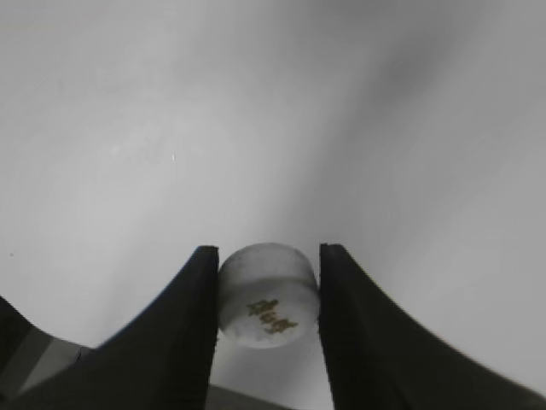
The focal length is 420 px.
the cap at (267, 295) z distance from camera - 10.9 centimeters
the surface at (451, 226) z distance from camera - 28.3 centimeters
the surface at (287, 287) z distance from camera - 10.9 centimeters
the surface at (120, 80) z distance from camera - 23.5 centimeters
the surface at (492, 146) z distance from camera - 26.2 centimeters
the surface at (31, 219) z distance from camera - 26.5 centimeters
